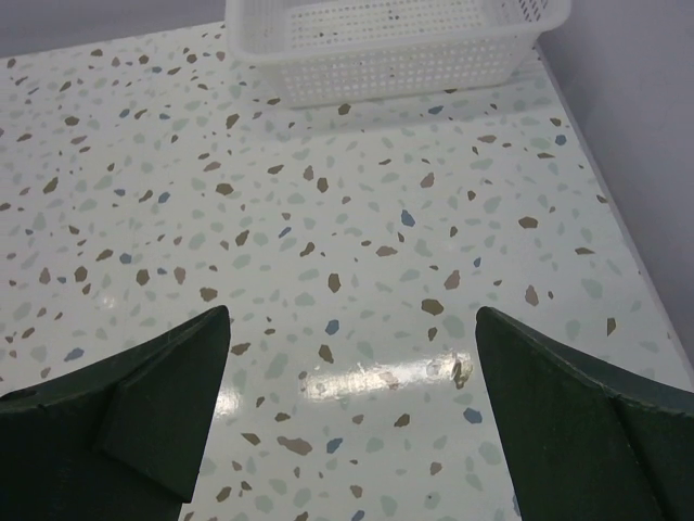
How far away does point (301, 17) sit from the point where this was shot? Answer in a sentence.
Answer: From the viewpoint of this photo, point (301, 17) is 594 millimeters away.
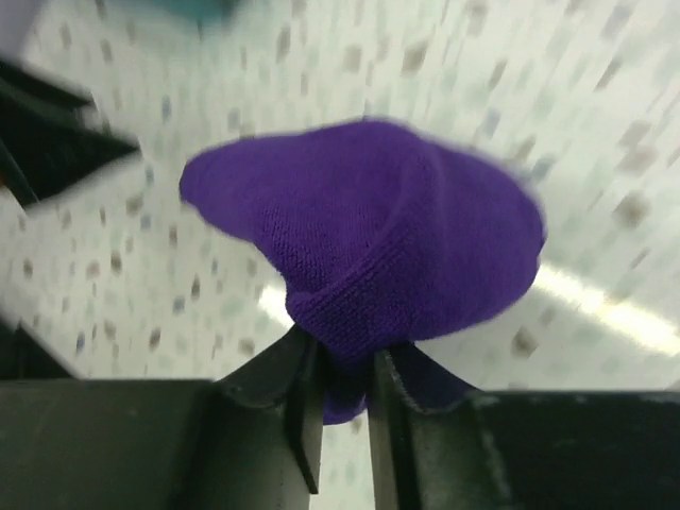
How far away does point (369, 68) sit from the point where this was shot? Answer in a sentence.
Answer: From the viewpoint of this photo, point (369, 68) is 378 millimeters away.
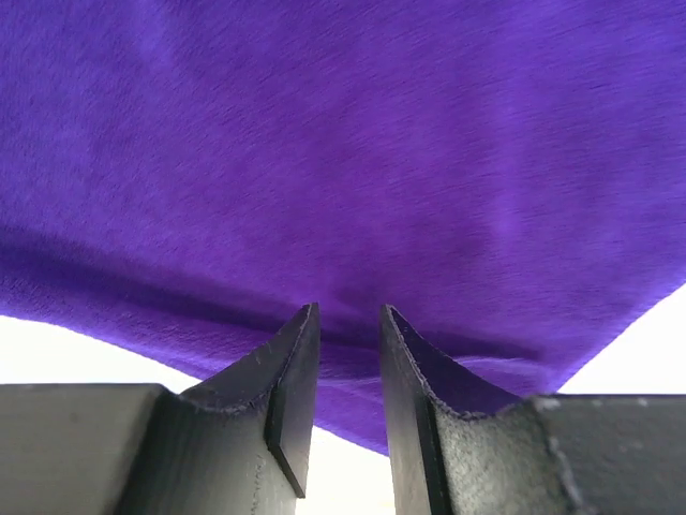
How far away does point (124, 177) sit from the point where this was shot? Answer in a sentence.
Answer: From the viewpoint of this photo, point (124, 177) is 148 millimeters away.
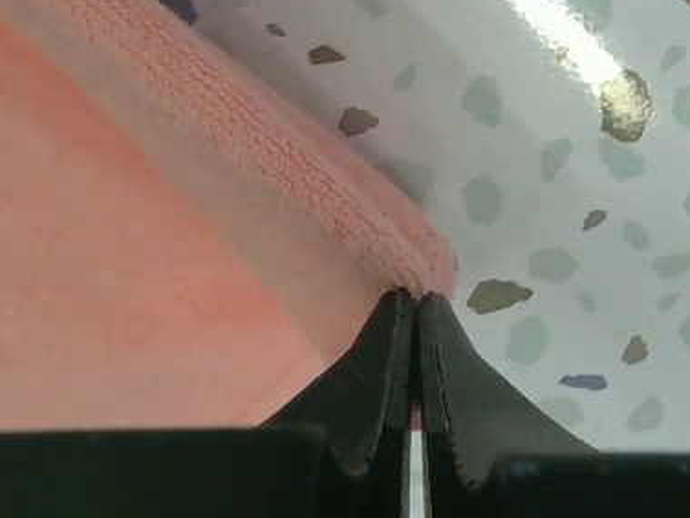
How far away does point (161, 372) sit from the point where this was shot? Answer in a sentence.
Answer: From the viewpoint of this photo, point (161, 372) is 234 millimeters away.
